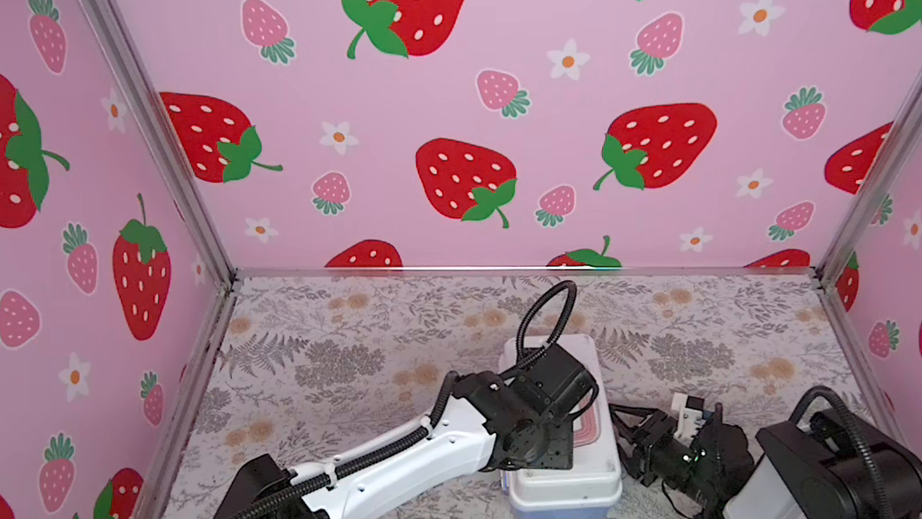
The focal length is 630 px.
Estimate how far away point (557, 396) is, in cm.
66.2
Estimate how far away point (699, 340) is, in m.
1.137
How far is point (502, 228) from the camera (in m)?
1.200
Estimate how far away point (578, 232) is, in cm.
121.1
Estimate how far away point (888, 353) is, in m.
1.104
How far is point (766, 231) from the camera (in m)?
1.212
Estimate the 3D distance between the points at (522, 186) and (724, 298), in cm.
44.0
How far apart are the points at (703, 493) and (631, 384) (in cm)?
27.7
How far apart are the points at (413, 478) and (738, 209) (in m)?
0.895
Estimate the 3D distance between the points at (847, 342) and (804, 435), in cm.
70.0
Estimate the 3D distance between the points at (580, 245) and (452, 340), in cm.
31.9
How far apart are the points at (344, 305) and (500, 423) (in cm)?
69.0
